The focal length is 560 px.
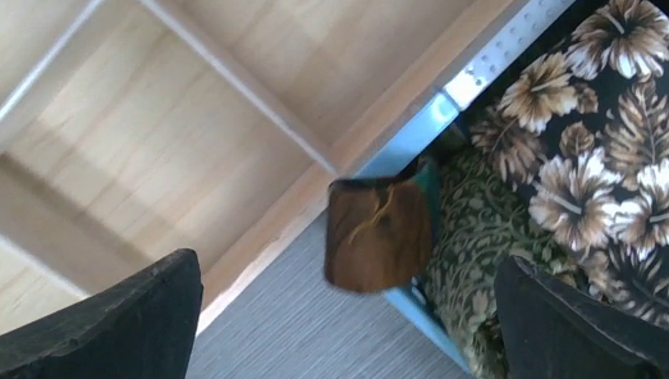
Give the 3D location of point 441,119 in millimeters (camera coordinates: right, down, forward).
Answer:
(37, -23, 186)

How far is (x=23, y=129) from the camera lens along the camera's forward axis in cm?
24.9

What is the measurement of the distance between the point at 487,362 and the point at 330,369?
0.451 feet

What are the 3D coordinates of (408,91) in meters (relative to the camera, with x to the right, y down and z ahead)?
(0.032, -0.042, 0.236)

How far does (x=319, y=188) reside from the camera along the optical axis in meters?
0.231

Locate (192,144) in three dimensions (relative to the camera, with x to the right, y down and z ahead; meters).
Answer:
(-0.066, -0.021, 0.261)

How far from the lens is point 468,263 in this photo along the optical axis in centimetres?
19.1

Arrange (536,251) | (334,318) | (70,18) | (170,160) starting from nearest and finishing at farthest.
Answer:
(536,251) → (70,18) → (170,160) → (334,318)

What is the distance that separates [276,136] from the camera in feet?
0.869

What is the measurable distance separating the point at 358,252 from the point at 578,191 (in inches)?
2.75

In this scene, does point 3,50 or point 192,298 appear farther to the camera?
point 3,50

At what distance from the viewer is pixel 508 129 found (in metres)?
0.173

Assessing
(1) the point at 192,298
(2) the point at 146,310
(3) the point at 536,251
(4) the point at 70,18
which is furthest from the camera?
(4) the point at 70,18

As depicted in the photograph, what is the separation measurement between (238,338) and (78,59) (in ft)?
0.517

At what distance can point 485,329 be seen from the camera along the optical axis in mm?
187

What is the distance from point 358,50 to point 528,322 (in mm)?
167

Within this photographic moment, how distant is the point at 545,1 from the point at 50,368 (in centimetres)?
17.2

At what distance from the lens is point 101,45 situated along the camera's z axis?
0.244 m

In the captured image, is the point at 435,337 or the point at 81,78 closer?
the point at 435,337

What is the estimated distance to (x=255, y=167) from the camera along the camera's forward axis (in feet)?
0.880

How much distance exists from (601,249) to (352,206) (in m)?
0.080

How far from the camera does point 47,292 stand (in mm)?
275

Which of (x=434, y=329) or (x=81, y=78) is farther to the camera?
(x=81, y=78)
